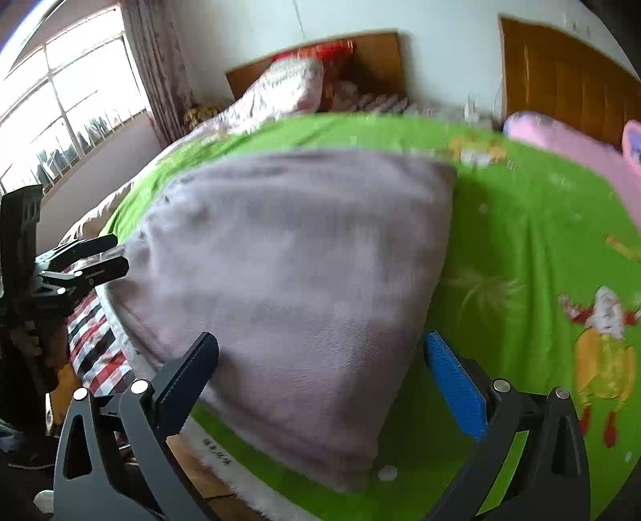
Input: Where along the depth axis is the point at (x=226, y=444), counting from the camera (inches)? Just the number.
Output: 4.6
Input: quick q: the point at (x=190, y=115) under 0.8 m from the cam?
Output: no
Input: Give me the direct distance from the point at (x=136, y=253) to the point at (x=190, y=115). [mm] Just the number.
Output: 2066
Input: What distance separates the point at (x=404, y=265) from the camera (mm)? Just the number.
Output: 132
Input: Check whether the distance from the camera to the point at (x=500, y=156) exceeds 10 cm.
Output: yes
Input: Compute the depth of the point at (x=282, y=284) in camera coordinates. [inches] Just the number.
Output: 5.3
